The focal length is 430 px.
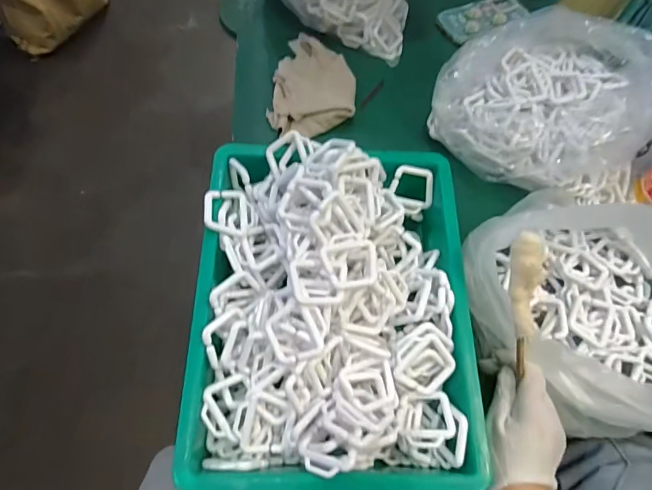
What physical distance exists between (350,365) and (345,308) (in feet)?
0.174

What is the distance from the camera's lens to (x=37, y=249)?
4.142 feet

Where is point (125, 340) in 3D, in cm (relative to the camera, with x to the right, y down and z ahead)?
(-62.7, 29.9, 133.5)

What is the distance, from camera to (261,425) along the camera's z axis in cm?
39.5

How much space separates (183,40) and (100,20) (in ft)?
1.500

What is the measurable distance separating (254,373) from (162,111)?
4.778 feet

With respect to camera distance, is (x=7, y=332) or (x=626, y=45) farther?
(x=7, y=332)

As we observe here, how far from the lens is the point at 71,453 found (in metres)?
1.181

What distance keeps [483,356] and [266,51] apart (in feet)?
1.820

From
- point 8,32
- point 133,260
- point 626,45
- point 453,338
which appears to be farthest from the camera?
point 8,32

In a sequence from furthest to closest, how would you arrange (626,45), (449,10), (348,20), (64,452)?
(64,452)
(449,10)
(348,20)
(626,45)

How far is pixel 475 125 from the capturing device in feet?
1.827

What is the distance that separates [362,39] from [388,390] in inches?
21.08

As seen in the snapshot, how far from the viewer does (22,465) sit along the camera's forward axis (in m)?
1.130

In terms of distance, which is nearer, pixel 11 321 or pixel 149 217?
pixel 11 321

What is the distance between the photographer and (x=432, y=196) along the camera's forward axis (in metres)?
0.497

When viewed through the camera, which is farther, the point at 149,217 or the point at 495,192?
the point at 149,217

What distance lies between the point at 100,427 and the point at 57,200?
0.678 m

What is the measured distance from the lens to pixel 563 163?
21.22 inches

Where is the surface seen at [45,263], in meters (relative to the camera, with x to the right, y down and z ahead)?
(-0.831, 0.055, 1.264)

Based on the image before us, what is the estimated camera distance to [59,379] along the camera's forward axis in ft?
4.014

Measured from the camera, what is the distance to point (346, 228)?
40.3cm

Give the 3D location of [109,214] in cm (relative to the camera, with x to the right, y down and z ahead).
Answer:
(-70.4, -9.9, 138.5)
